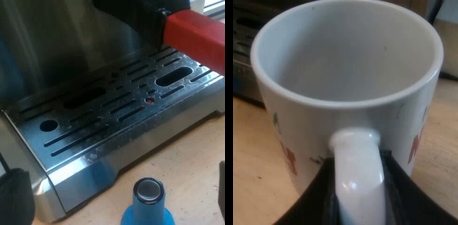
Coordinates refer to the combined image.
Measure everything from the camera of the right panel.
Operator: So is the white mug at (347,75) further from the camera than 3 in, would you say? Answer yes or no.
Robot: yes
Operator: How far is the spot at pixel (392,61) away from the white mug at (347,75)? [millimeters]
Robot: Just about 32 mm.
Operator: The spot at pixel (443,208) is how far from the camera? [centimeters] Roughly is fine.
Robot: Estimated at 28 cm.
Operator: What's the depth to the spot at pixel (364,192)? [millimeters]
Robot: 86 mm from the camera.
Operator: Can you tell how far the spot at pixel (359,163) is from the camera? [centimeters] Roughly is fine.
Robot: Around 9 cm.
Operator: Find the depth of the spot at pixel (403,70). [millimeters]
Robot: The spot at pixel (403,70) sits about 156 mm away.
